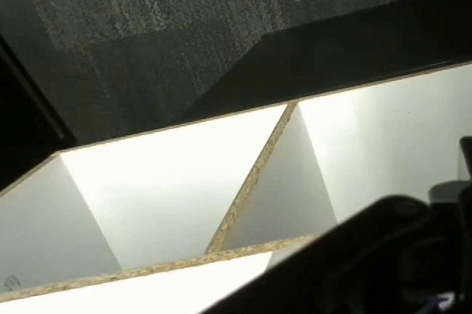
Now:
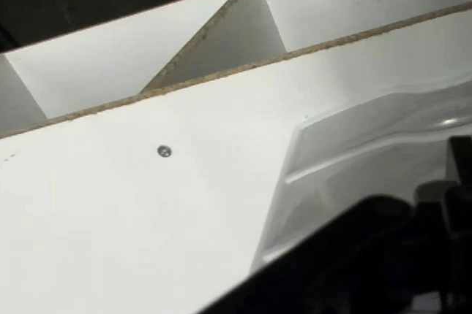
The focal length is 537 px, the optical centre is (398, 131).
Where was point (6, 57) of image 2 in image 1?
[63, 158]
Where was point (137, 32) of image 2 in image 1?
[185, 142]
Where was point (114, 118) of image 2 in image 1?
[185, 276]
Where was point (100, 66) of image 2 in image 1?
[147, 169]
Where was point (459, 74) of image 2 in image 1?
out of view
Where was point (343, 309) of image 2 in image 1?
on the gripper
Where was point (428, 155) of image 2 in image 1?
out of view
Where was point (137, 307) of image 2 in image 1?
out of view
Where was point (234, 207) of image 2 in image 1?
out of view
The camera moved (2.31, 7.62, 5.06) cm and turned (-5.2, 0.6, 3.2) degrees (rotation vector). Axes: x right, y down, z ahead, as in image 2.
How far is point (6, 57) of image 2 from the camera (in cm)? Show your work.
Match in image 1: (63, 158)
Lens distortion: small
Corrected for the turn = (63, 158) rotated by (5.2, -0.6, -3.2) degrees = (57, 128)
Disparity in y = 128 - 57 = 71 px
Pixels from centre = 128 - 131 = -3 px
Depth = (focal length · move down - pixels from centre · move ahead) / disparity = (537 · 7.62 - (-3) · 5.06) / 71 = (4091.94 - (-15.18)) / 71 = 4107.12 / 71 = 57.8 cm
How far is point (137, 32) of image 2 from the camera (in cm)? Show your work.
Match in image 1: (185, 142)
Lens distortion: small
Corrected for the turn = (185, 142) rotated by (5.2, -0.6, -3.2) degrees = (178, 105)
Disparity in y = 105 - 32 = 73 px
Pixels from centre = 105 - 131 = -26 px
Depth = (focal length · move down - pixels from centre · move ahead) / disparity = (537 · 7.62 - (-26) · 5.06) / 73 = (4091.94 - (-131.56)) / 73 = 4223.5 / 73 = 57.9 cm
